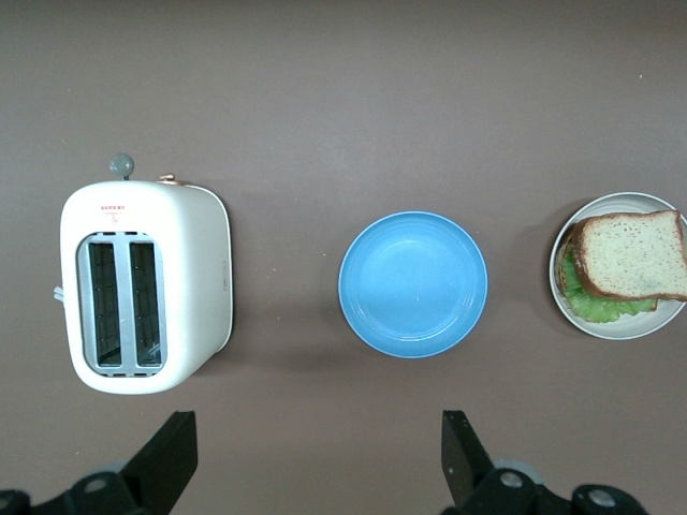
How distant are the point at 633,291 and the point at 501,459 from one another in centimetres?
30.1

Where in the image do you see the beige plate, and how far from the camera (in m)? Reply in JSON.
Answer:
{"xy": [623, 328], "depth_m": 0.568}

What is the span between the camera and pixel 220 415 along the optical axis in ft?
1.982

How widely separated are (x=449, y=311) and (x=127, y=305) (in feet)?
1.306

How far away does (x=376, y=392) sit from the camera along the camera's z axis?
0.597 m

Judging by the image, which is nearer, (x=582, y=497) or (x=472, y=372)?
(x=582, y=497)

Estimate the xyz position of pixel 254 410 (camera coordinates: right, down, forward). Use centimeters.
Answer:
(-13.4, 21.6, 60.3)

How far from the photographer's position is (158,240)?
0.414 metres

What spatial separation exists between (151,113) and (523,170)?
50.8cm

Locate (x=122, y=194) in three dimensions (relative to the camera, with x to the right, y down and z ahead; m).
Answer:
(-0.223, -0.067, 0.410)

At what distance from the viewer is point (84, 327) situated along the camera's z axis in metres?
0.426

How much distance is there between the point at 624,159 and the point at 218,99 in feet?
1.817

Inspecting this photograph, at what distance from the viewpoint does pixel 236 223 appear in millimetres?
573

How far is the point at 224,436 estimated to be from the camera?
0.608 meters

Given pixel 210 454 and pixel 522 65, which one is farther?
pixel 210 454

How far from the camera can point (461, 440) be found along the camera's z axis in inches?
4.95

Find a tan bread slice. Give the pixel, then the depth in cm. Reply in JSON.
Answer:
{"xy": [632, 256], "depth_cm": 50.1}

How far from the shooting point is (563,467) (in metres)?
0.606

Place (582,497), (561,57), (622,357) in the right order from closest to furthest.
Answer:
1. (582,497)
2. (561,57)
3. (622,357)
